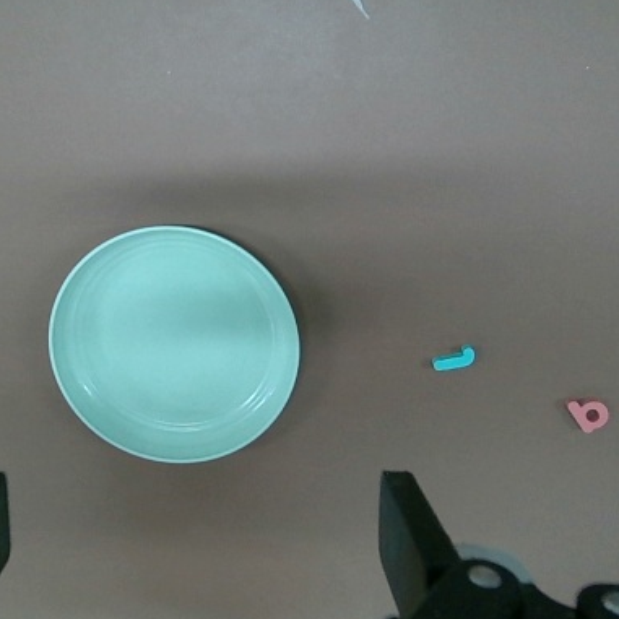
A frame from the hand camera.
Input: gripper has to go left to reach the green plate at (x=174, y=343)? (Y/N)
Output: Y
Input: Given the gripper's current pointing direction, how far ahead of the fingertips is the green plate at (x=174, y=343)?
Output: 34.9 centimeters in the pointing direction.
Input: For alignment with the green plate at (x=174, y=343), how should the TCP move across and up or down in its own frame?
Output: It's 4.0 centimeters to the left and 4.7 centimeters down in the gripper's frame.
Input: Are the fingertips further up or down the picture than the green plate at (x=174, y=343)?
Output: The fingertips are further down in the picture.
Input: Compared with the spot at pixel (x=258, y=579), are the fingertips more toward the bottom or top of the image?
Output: The fingertips are closer to the top edge than the spot at pixel (x=258, y=579).
